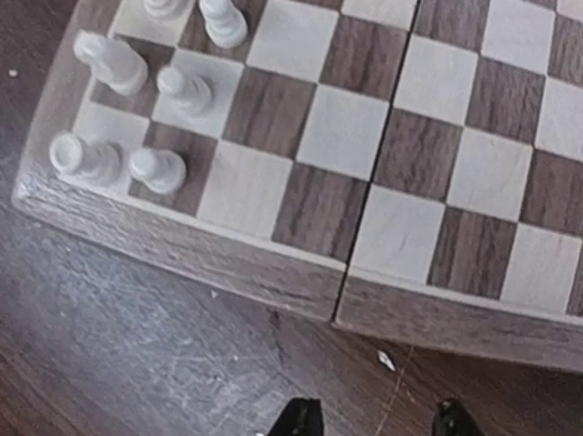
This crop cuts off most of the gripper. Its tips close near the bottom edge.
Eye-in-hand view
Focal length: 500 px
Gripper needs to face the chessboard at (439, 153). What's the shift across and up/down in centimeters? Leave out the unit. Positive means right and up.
[2.5, 1.2]
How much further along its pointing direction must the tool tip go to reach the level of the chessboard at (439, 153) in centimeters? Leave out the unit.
11.0
